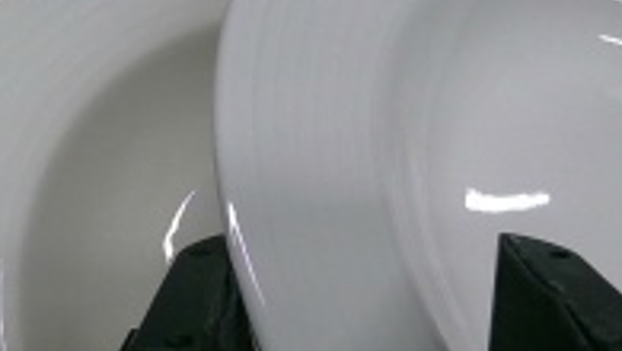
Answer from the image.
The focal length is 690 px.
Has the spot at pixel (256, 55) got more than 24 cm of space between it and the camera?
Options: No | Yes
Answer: No
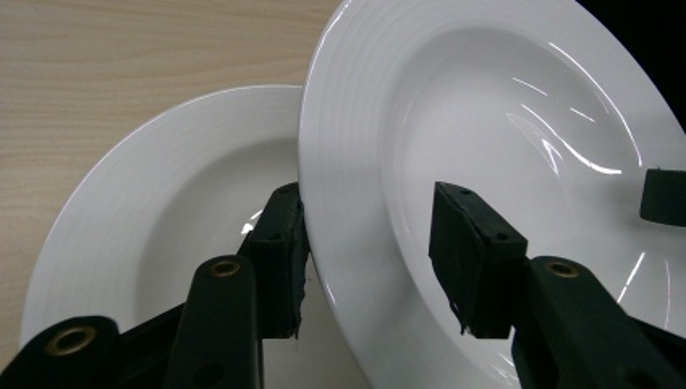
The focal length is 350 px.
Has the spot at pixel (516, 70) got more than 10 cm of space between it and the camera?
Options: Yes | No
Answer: Yes
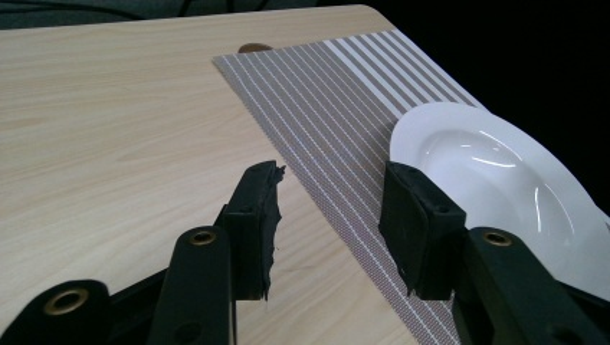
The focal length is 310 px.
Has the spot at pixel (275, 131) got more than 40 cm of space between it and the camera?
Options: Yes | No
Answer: No
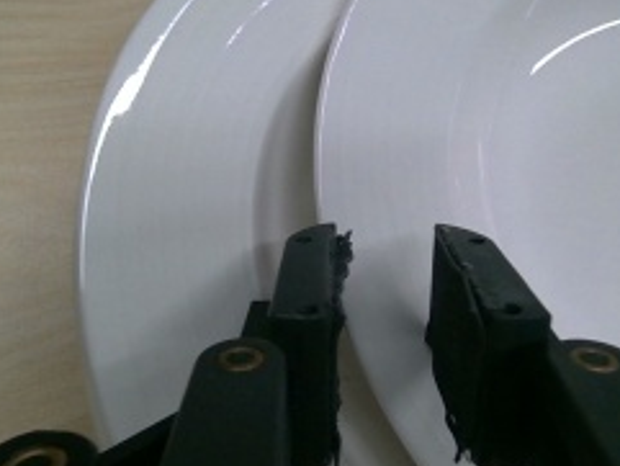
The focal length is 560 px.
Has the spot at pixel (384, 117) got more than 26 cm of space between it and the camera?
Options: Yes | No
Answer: No
